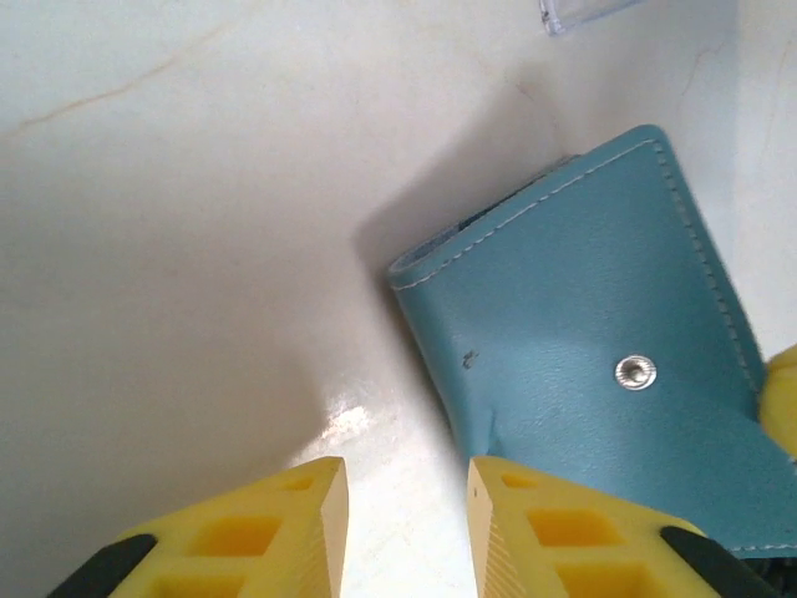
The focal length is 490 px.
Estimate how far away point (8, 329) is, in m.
0.068
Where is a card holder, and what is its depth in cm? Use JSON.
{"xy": [574, 314], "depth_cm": 11.3}
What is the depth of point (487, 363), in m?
0.111
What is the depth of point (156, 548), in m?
0.061
